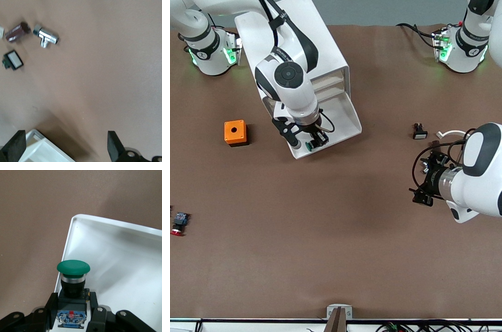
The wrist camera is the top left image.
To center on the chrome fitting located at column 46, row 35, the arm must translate left.
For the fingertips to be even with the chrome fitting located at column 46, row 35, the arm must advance 165 mm.
